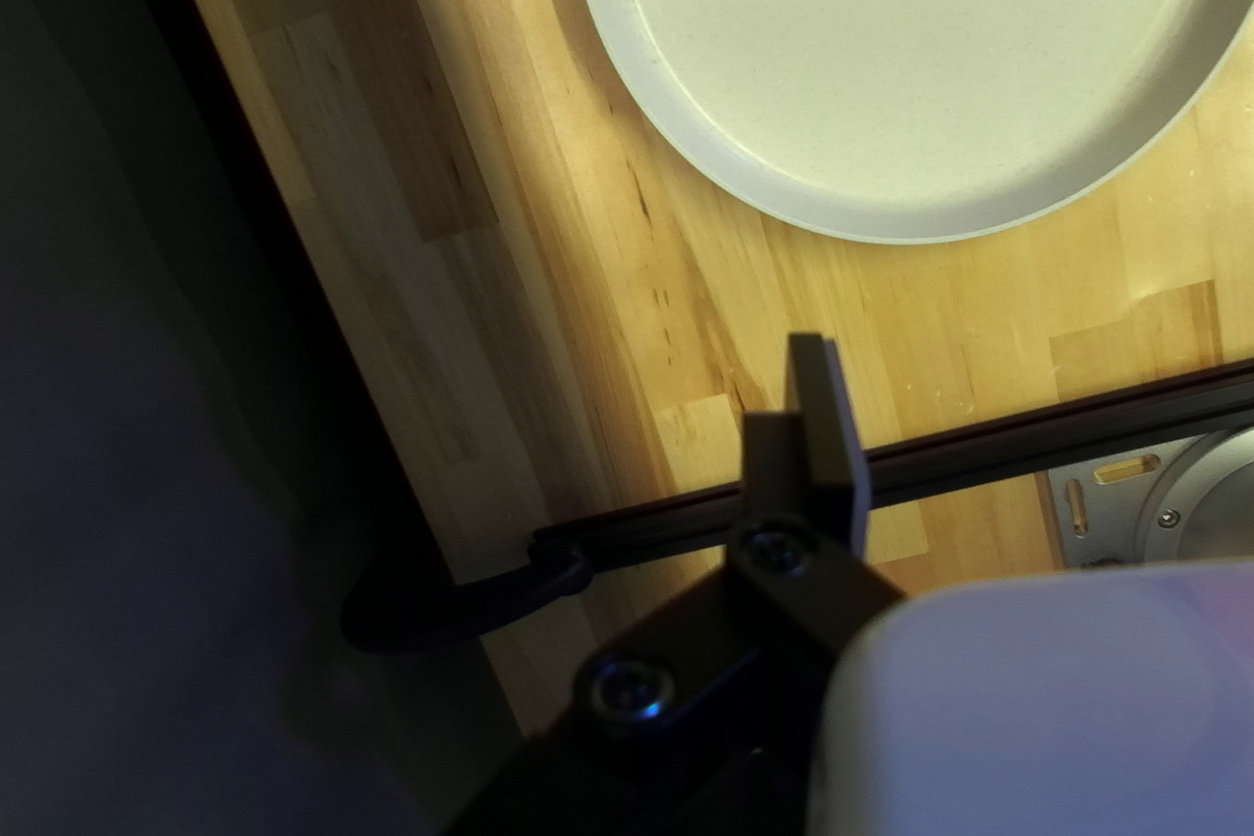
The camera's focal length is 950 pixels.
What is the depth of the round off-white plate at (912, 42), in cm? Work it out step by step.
True size ≈ 22.4 cm
Opposite edges: (610, 55), (1224, 55)
Apparent size = 1224 − 610 = 614 px
Distance = focal length × true size ÷ apparent size = 950 × 22.4 ÷ 614 = 34.7 cm
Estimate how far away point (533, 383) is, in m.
0.421
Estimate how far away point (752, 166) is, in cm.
37.6
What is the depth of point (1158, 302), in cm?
39.8
